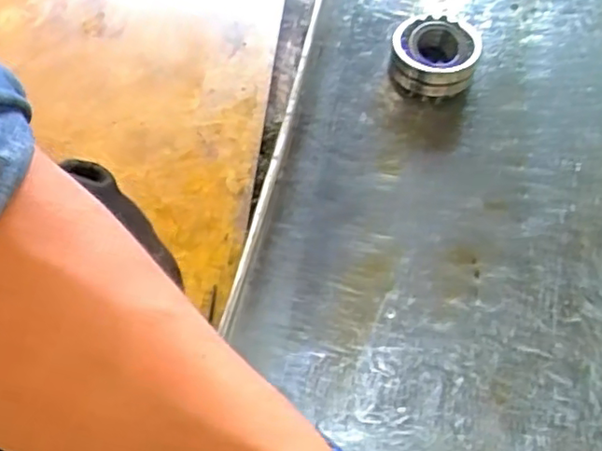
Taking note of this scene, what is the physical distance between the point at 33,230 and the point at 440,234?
0.62 metres

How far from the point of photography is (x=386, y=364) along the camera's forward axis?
0.69 m

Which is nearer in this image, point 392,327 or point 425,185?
point 392,327

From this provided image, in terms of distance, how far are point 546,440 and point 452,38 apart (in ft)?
1.73

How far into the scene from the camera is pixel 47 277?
211mm

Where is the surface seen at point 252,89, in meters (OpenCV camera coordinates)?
(-0.076, -0.213, 0.991)

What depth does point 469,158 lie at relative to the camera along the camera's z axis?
0.85m

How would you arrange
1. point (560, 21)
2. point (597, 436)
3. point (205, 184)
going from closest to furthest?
1. point (597, 436)
2. point (205, 184)
3. point (560, 21)

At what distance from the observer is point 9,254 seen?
0.21 meters

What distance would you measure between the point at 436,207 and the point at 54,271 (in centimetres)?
63.8

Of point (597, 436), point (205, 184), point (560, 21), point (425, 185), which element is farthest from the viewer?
point (560, 21)

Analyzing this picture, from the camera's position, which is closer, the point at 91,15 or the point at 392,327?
the point at 392,327

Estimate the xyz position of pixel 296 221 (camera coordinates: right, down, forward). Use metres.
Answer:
(-0.006, -0.005, 0.768)

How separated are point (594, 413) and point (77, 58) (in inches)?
36.94

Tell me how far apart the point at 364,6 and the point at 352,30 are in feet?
0.17

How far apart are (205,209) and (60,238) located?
2.276 ft

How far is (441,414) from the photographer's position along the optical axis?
665 millimetres

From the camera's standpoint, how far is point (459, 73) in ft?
2.79

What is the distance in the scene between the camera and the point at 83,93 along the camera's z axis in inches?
40.37

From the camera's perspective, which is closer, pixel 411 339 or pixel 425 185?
pixel 411 339

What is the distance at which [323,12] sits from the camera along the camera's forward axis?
0.91 m

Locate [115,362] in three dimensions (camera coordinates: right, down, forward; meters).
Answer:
(-0.063, 0.047, 0.215)

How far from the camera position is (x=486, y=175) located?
832mm
